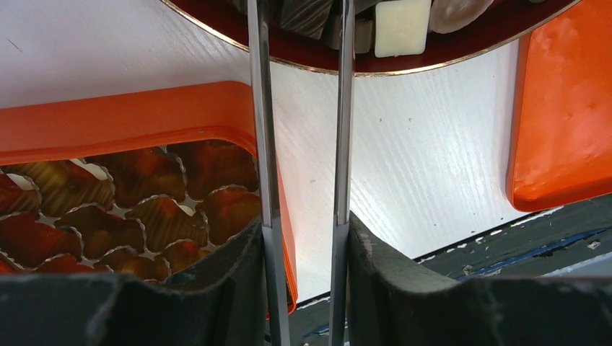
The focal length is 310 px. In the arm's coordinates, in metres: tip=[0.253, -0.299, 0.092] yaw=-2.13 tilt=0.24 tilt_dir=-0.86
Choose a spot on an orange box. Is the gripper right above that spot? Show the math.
Orange box: pixel (66, 130)
Where the gripper would land: (298, 129)
Offset right in the image ≈ -0.122 m
Offset up in the image ≈ 0.026 m
Image right, in the arm's axes = (cos(yaw), sin(yaw)) = (cos(-2.13), sin(-2.13)) = (-0.531, -0.848)
Image up, in the arm's axes = (-sin(yaw), cos(yaw)) = (0.848, -0.531)
Move = offset right × image right + offset up × image up = -0.122 × (-0.531, -0.848) + 0.026 × (0.848, -0.531) = (0.087, 0.090) m
Target = tip + move = (0.253, -0.299) + (0.087, 0.090) = (0.340, -0.209) m
Distance to move = √(0.087² + 0.090²) = 0.125 m
Lined up (within 0.02 m)? 0.125 ≥ 0.02, so no
